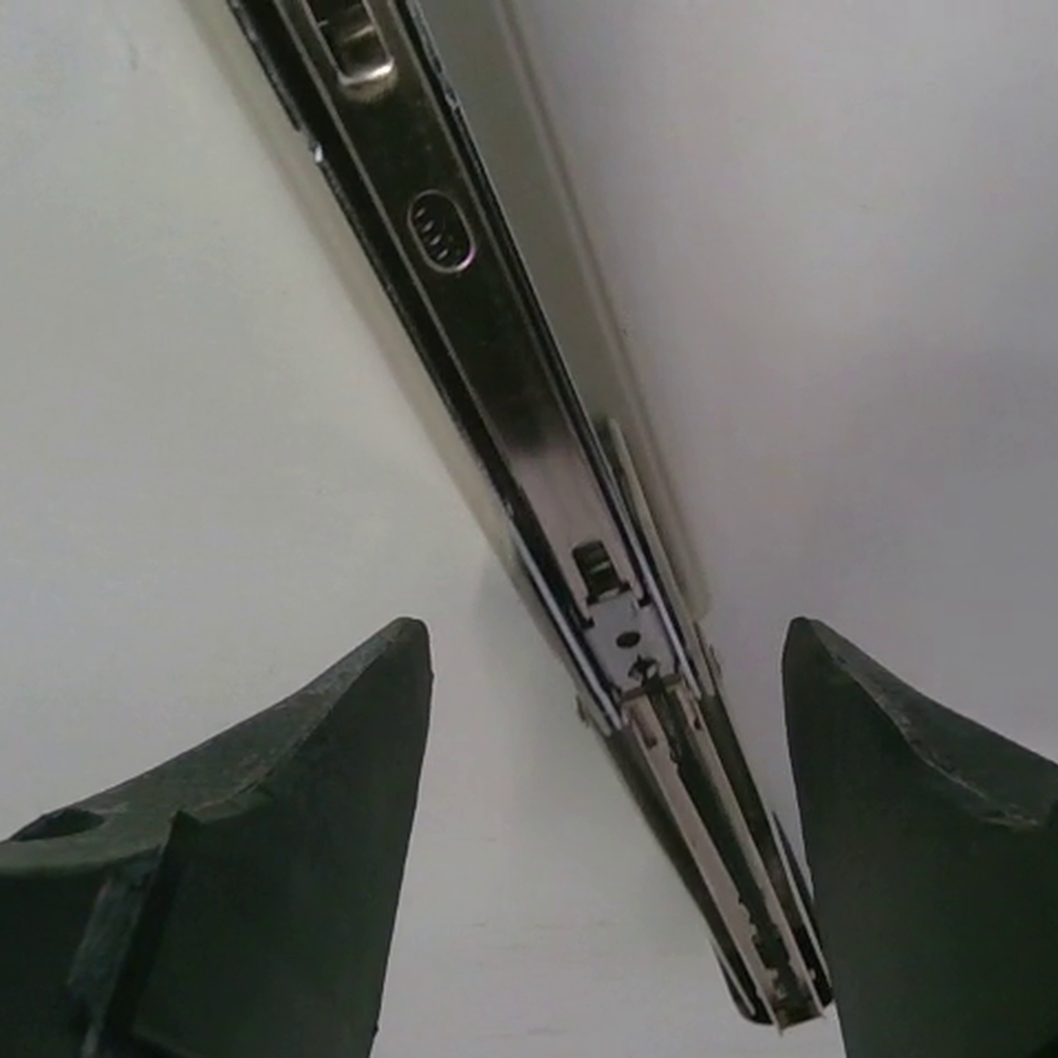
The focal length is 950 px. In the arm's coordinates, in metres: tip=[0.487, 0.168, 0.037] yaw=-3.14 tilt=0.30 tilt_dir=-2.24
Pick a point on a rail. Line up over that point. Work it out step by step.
Rail: pixel (605, 629)
Spot straight below the gripper: (604, 638)
Offset right in the picture ~ -0.001 m
Offset up in the picture ~ 0.007 m
Picture right, in the arm's axes = (cos(yaw), sin(yaw)) = (cos(-3.14), sin(-3.14)) = (-1.000, -0.002)
Picture up, in the arm's axes = (-sin(yaw), cos(yaw)) = (0.002, -1.000)
Move = offset right * picture right + offset up * picture up = -0.001 * (-1.000, -0.002) + 0.007 * (0.002, -1.000) = (0.001, -0.007) m
Goal = tip + move = (0.487, 0.168) + (0.001, -0.007) = (0.488, 0.161) m
Distance to move = sqrt(0.001**2 + (-0.007)**2) = 0.007 m
Lined up before moving (within 0.02 m)? 0.007 < 0.02, so yes
